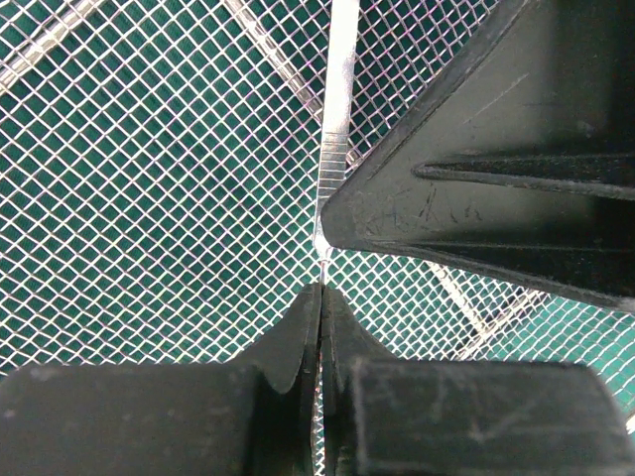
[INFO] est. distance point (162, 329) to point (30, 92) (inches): 3.5
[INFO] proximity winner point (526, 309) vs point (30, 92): point (30, 92)
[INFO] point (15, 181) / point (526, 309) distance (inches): 8.7
